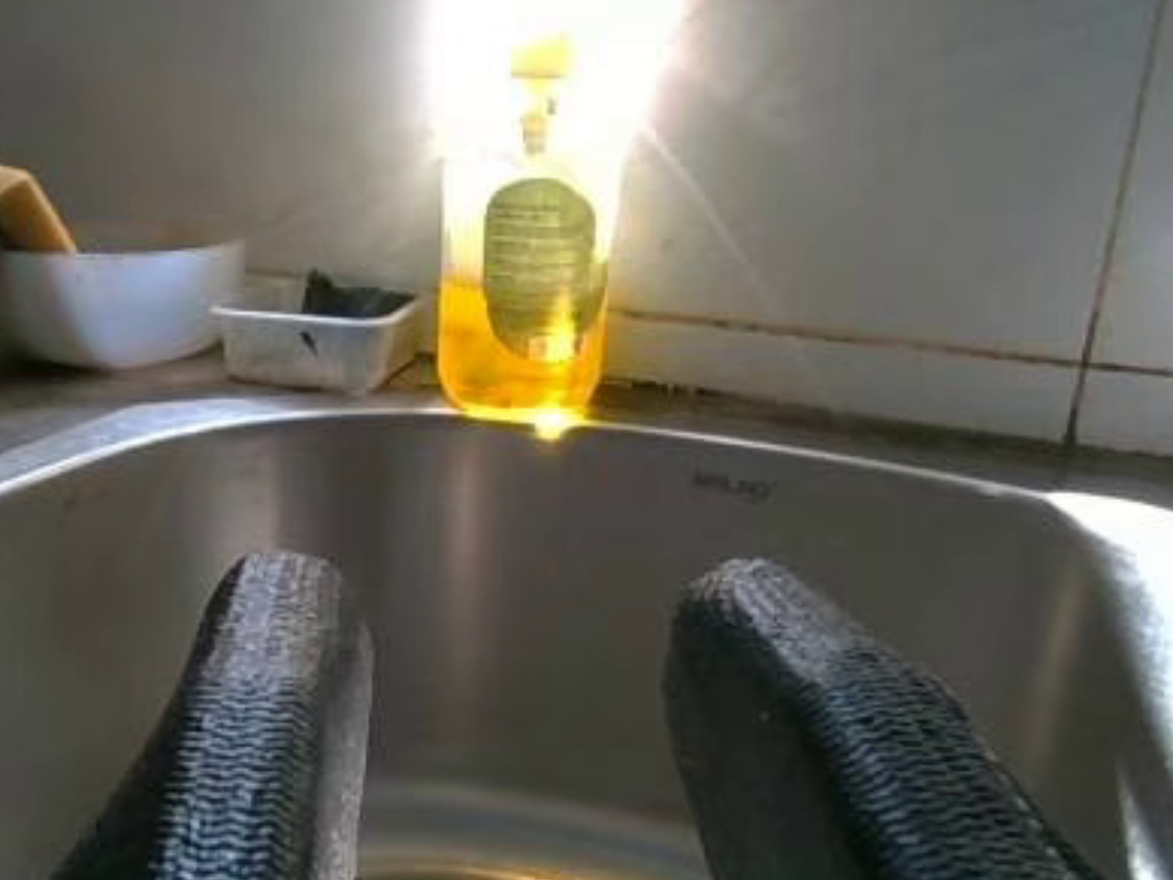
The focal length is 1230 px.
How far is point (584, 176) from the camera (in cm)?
47.4
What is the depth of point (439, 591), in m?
0.509
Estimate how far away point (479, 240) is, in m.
0.486
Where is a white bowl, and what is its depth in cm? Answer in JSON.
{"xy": [95, 309], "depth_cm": 52.3}
